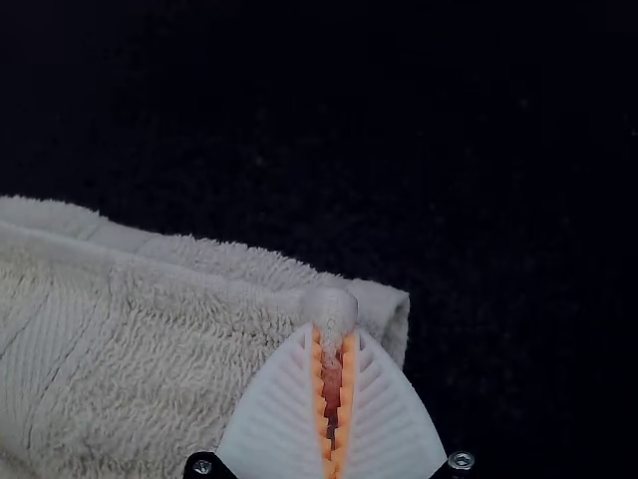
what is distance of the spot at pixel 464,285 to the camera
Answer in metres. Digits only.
0.162

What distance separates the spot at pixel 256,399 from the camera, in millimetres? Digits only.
108

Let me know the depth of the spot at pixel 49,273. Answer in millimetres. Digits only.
143

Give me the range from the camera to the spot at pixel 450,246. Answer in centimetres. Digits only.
16.9

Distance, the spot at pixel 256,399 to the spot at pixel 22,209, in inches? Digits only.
4.5

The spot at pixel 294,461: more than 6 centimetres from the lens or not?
Yes

